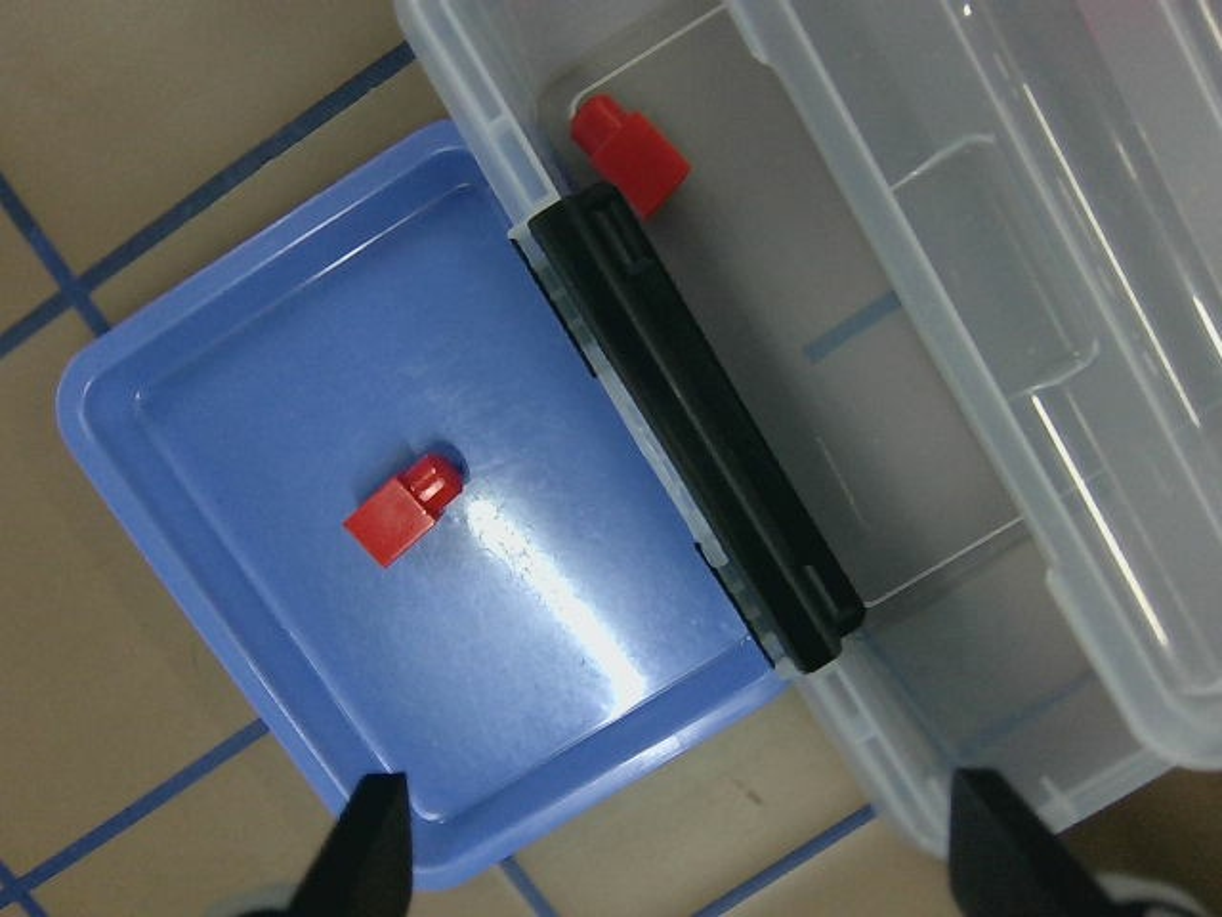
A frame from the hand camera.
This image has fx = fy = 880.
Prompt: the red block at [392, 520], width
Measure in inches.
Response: approximately 1.2 in

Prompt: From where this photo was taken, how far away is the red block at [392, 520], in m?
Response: approximately 0.435 m

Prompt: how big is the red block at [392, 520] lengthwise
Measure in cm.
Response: approximately 5.8 cm

